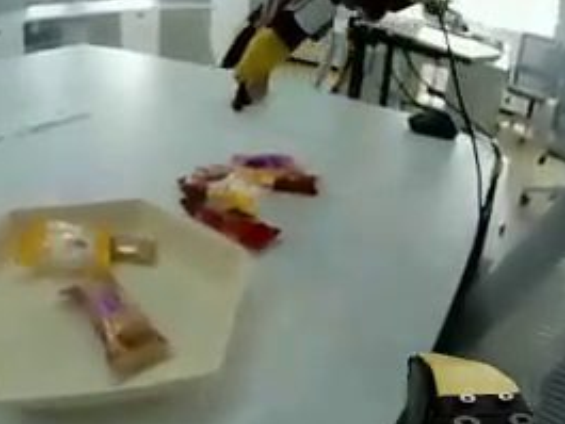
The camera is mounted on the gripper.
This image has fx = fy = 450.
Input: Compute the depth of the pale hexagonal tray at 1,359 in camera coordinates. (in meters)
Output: 0.221 m.
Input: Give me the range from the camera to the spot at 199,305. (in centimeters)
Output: 30.7 cm.
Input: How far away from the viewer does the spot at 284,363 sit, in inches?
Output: 11.0 in.
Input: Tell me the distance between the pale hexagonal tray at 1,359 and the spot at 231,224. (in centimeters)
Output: 22.8 cm.
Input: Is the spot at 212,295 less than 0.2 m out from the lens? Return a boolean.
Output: False
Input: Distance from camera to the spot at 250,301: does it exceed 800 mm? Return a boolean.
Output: False
